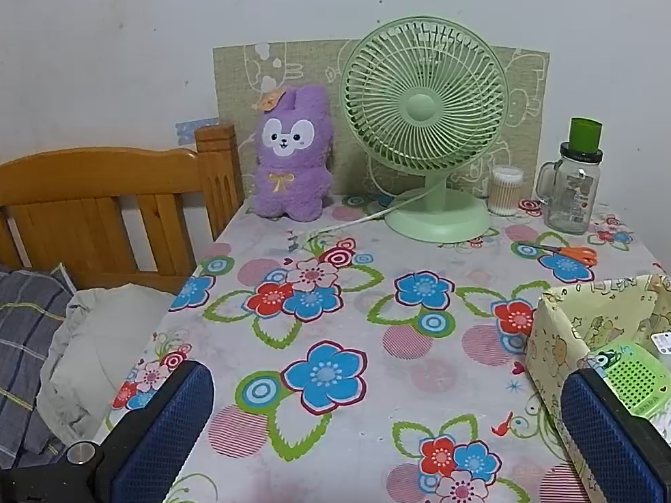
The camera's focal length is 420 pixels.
Swinging the camera left or right would put the cotton swab jar farther from the centre of view. Which is it? Return JSON. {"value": "left"}
If the purple plush rabbit and the green desk fan were swept rightward together in the camera's view, which of the purple plush rabbit or the green desk fan would be at the back, liable to be bumped from behind? Return JSON. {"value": "the purple plush rabbit"}
Suppose a coordinate system puts the cotton swab jar at a higher x than the purple plush rabbit. Toward which image side, left or right, does x increase? Return JSON. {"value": "right"}
Trimming the image from the bottom edge upward, which of the cotton swab jar or the green desk fan stays visible longer? Return JSON. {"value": "the green desk fan"}
